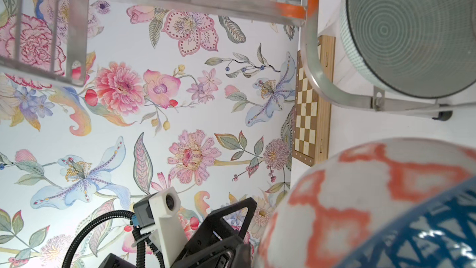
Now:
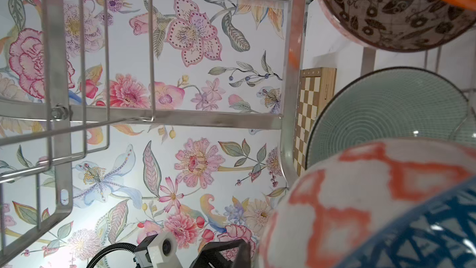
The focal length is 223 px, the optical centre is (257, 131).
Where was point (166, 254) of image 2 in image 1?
[170, 208]
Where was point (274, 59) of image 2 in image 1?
[268, 51]
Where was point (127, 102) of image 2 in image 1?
[120, 91]
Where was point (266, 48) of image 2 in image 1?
[261, 41]
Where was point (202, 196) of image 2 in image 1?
[196, 194]
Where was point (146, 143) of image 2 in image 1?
[138, 135]
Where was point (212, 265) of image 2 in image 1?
[217, 233]
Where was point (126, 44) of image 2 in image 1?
[122, 32]
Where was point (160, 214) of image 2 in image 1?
hidden
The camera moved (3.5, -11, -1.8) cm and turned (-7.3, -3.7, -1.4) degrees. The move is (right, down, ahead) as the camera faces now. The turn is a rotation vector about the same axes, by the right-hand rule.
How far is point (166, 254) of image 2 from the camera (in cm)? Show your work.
Match in image 1: (170, 208)
Lens distortion: small, but non-square pixels can throw off triangulation
Depth ≈ 31.8 cm
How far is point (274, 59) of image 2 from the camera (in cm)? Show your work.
Match in image 1: (268, 51)
Lens distortion: small, but non-square pixels can throw off triangulation
Depth ≈ 65.4 cm
